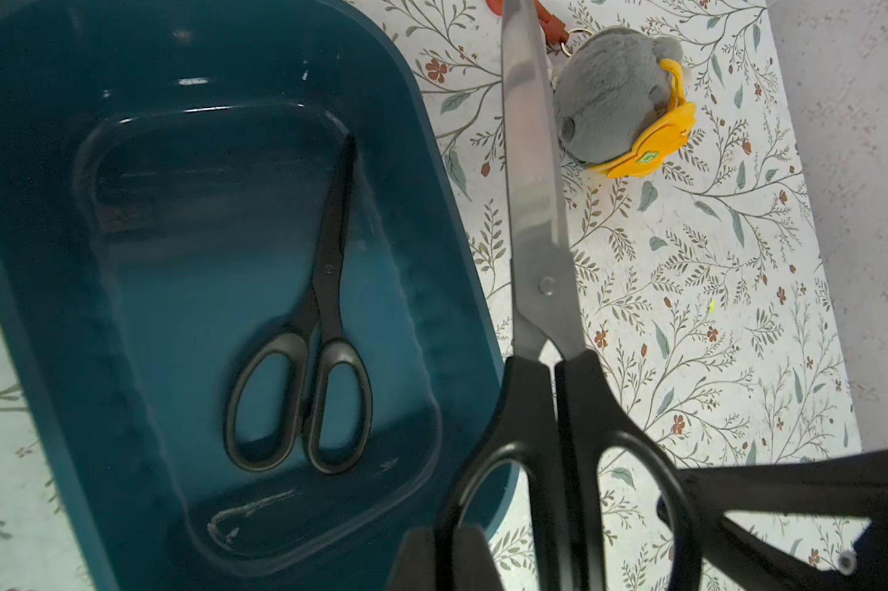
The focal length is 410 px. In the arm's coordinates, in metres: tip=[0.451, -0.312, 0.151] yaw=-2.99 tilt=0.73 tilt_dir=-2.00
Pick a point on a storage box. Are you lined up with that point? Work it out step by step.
Storage box: at (13, 217)
Where the gripper would land if lowered straight down: (338, 448)
Offset right in the picture ~ -0.123 m
Offset up in the picture ~ 0.091 m
Picture right, in the arm's axes = (cos(yaw), sin(yaw)) = (cos(-2.99), sin(-2.99)) = (-0.989, -0.151)
Picture up, in the arm's axes = (-sin(yaw), cos(yaw)) = (0.151, -0.989)
Move = offset right * picture right + offset up * picture up = -0.123 * (-0.989, -0.151) + 0.091 * (0.151, -0.989) = (0.135, -0.071) m
Target = tip + move = (0.451, -0.312) + (0.135, -0.071) = (0.586, -0.383) m
Distance to move = sqrt(0.135**2 + (-0.071)**2) = 0.153 m
Lined up (within 0.02 m)? 0.153 >= 0.02, so no
